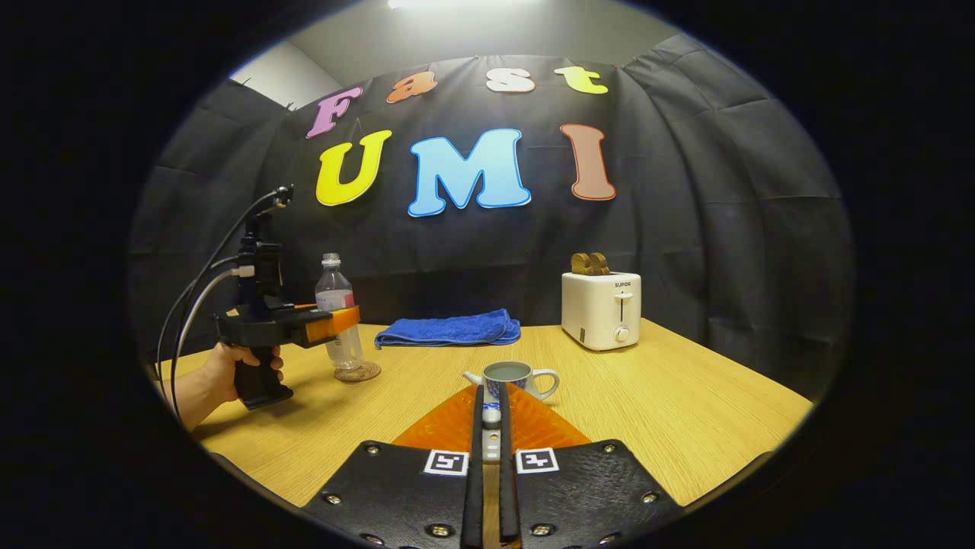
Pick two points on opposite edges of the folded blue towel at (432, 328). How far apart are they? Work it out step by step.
True size: about 34.8 cm
Endpoints: (383, 330), (520, 326)
Size in pixels = sqrt((520 - 383)^2 + (330 - 326)^2) = 137 px
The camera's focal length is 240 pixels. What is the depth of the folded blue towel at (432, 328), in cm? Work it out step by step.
Depth = focal length * true size / size in pixels = 240 * 34.8 / 137 = 61.0 cm
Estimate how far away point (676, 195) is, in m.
0.551
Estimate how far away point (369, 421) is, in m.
0.234
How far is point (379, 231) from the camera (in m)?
0.682
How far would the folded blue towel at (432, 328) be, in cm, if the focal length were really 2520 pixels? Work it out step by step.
Depth = focal length * true size / size in pixels = 2520 * 34.8 / 137 = 640.1 cm
